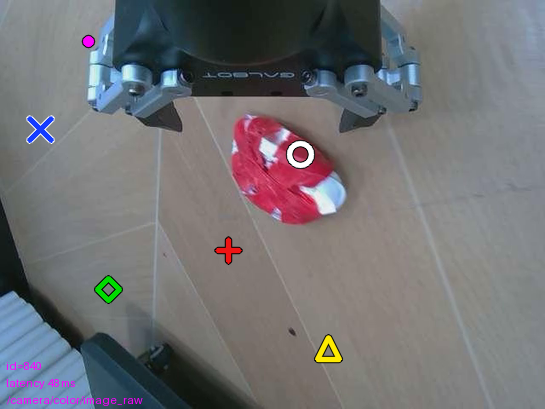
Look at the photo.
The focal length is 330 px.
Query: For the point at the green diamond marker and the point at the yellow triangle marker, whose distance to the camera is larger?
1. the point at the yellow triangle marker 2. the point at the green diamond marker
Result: 2. the point at the green diamond marker
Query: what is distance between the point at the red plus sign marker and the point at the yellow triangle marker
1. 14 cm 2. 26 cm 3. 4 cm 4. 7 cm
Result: 1. 14 cm
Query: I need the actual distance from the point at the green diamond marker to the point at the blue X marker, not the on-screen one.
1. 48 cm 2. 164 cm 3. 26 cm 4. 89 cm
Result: 3. 26 cm
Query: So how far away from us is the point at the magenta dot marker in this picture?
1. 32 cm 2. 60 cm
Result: 1. 32 cm
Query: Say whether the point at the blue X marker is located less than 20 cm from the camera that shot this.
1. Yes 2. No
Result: 2. No
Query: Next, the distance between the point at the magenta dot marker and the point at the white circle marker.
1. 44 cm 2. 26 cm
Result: 2. 26 cm
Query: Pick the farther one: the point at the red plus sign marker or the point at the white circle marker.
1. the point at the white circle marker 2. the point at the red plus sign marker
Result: 2. the point at the red plus sign marker
